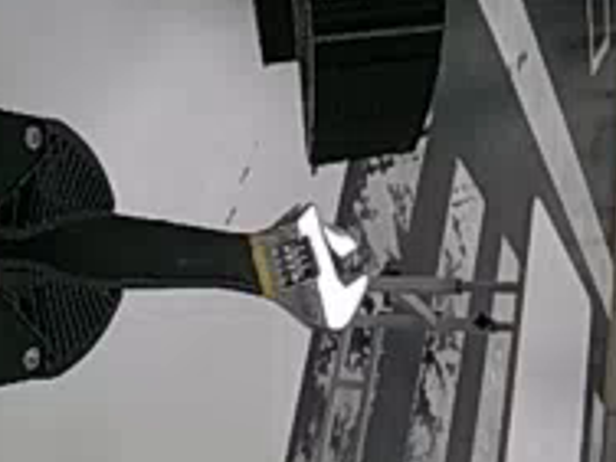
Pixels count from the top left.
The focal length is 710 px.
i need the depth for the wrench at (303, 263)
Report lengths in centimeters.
25.5 cm.
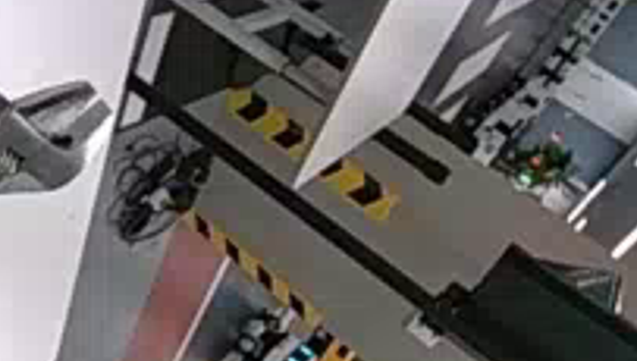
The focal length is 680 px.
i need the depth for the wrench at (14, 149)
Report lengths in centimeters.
22.3 cm.
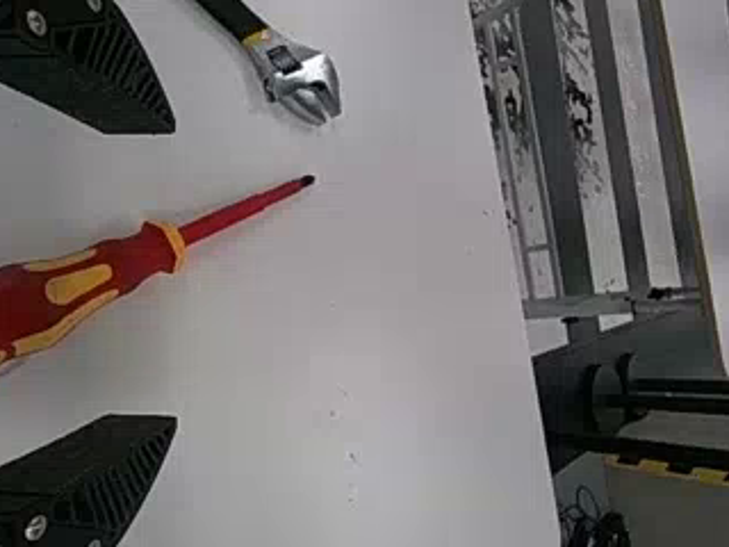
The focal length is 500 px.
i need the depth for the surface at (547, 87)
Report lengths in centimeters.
221.4 cm.
